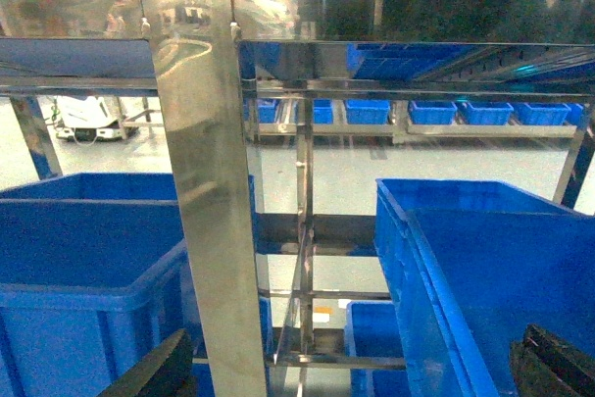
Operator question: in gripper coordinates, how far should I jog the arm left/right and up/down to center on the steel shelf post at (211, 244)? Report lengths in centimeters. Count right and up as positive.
[-6.7, -3.7]
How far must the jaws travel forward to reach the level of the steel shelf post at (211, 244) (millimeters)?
107
